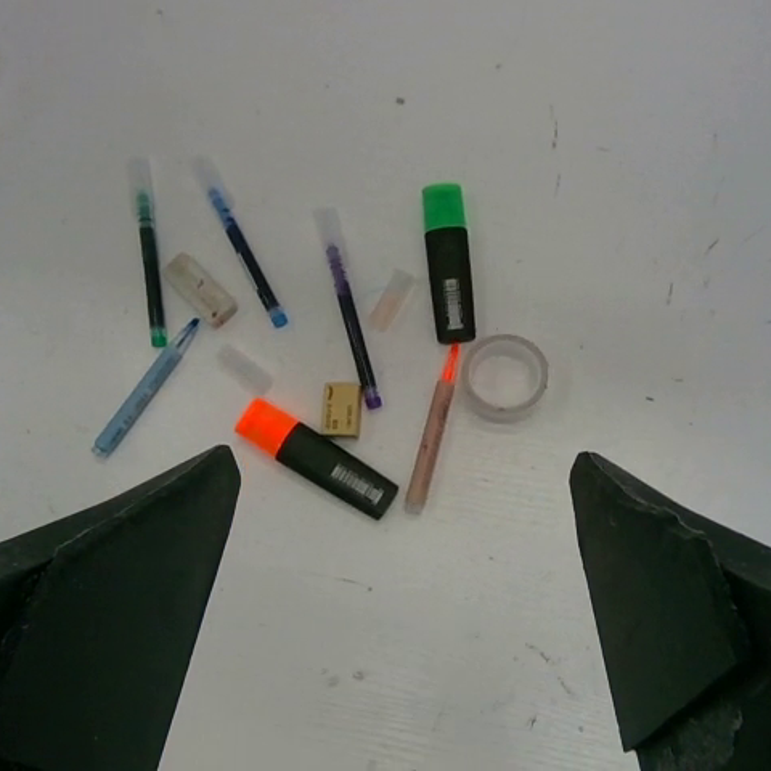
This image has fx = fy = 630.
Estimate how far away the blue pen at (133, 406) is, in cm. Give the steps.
Real size ≈ 10.6 cm
Edges: (97, 455), (198, 320)
Size in the image = √((198 - 97)² + (455 - 320)²) = 169 px
Distance = focal length × real size / size in the image = 630 × 10.6 / 169 = 39.5 cm
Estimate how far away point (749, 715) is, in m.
0.070
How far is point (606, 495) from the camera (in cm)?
12.4
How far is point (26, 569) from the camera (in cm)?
7.7
